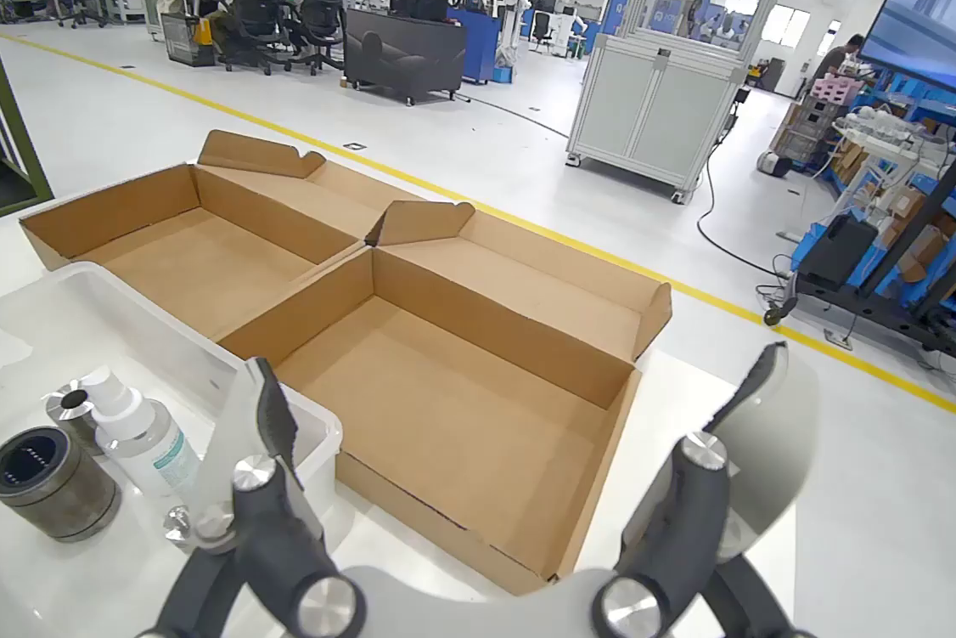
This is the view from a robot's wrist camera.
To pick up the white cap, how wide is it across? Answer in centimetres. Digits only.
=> 2.6
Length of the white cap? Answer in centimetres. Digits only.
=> 4.4
